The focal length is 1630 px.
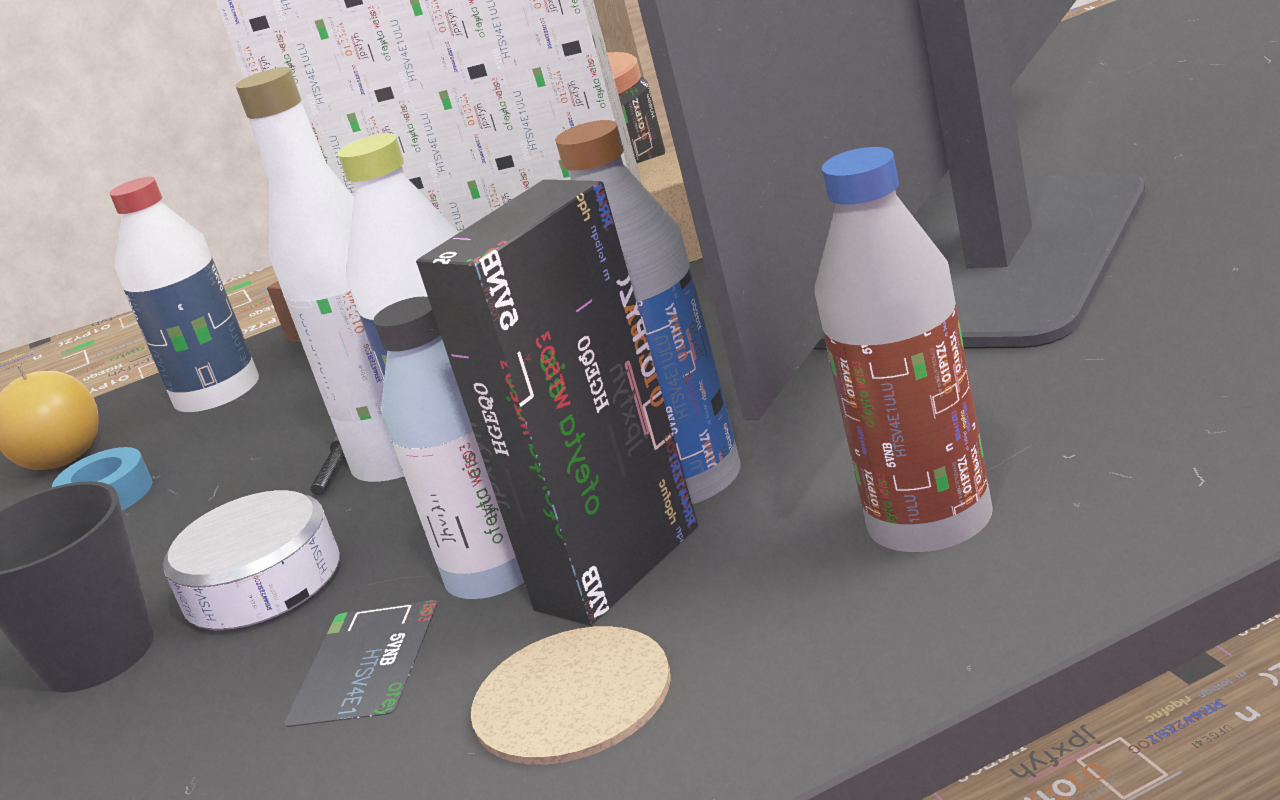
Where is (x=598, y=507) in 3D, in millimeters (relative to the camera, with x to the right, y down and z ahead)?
(-19, 49, 740)

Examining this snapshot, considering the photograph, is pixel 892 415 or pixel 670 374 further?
pixel 670 374

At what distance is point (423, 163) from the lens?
938mm

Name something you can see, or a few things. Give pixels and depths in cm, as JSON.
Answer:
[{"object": "box", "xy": [561, 395], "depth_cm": 71.3}, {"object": "cup", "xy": [72, 589], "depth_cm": 77.8}]

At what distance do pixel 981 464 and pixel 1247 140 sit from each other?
1.455ft

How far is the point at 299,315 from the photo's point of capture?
2.920 feet

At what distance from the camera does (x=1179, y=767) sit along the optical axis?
1.44 m

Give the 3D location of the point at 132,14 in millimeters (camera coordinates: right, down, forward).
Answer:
(-951, -722, 3063)

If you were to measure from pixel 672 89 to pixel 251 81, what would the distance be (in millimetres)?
290

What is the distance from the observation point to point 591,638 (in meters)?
0.73

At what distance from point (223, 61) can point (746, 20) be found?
2609 mm

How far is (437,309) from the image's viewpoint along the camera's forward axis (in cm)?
69.6

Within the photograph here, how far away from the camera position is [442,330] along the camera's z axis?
0.70 metres

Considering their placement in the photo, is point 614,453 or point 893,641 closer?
point 893,641

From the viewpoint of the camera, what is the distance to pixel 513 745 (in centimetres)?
67.5

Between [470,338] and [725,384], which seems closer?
[470,338]

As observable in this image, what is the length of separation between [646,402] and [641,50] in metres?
1.58

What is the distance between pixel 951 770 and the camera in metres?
0.63
